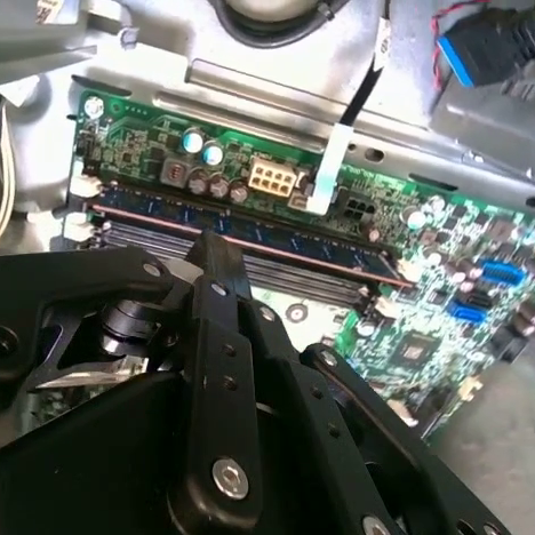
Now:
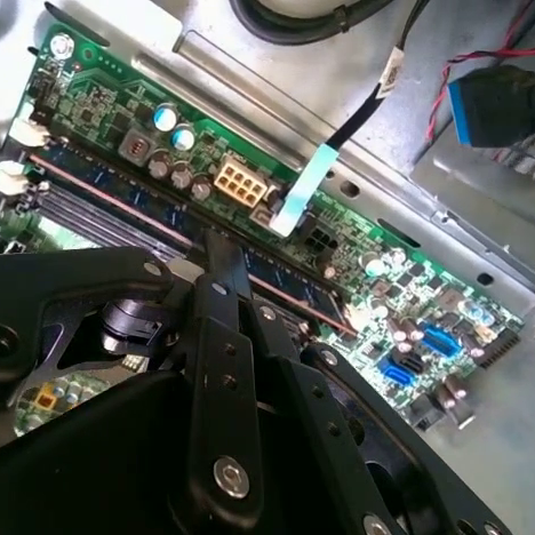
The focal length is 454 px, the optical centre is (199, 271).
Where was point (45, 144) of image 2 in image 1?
[100, 192]
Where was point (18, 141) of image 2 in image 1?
[78, 195]
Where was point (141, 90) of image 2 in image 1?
[166, 124]
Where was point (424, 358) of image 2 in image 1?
[491, 292]
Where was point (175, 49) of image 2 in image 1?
[186, 80]
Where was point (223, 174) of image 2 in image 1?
[254, 174]
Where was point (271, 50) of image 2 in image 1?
[270, 55]
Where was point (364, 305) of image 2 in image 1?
[416, 257]
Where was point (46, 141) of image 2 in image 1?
[100, 189]
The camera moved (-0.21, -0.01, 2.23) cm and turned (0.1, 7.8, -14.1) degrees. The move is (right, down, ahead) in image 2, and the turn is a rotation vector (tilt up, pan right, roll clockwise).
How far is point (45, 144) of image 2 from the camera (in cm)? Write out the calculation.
In image 1: (100, 192)
Lens distortion: small
Without the rotation = (100, 192) rotated by (-0.1, -7.8, 14.1) degrees = (57, 160)
Shift in y = 160 − 144 = 16 px
Pixels from centre = 160 − 271 = -111 px
Depth = (focal length × move down − pixels from centre × move ahead) ÷ shift = (454 × (-0.01) − (-111) × 2.23) ÷ 16 = (-4.54 − (-247.53)) ÷ 16 = 242.99 ÷ 16 = 15.2 cm
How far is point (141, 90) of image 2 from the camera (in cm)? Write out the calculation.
In image 1: (166, 124)
Lens distortion: small
Without the rotation = (166, 124) rotated by (-0.1, -7.8, 14.1) degrees = (141, 112)
Shift in y = 112 − 90 = 22 px
Pixels from centre = 112 − 271 = -159 px
Depth = (focal length × move down − pixels from centre × move ahead) ÷ shift = (454 × (-0.01) − (-159) × 2.23) ÷ 22 = (-4.54 − (-354.57)) ÷ 22 = 350.03 ÷ 22 = 15.9 cm
